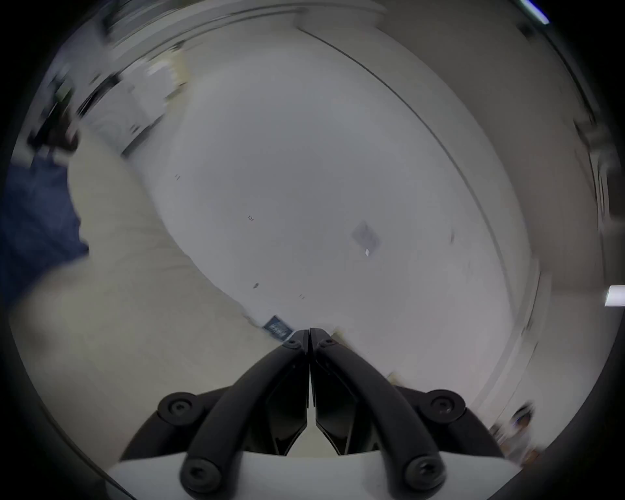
Compare the depth of point (397, 256) and point (167, 190); which is closer to the camera?
Answer: point (167, 190)
Give me the depth of point (353, 147). Give it in m.
Answer: 1.34
Depth reading at point (350, 143) in m?
Answer: 1.34
How far off is point (167, 190) from point (397, 256) in m?
Answer: 1.84
What's the camera's distance to point (292, 196) in m?
Answer: 1.23
From point (292, 196), how far is point (376, 301) in m?
Answer: 1.02
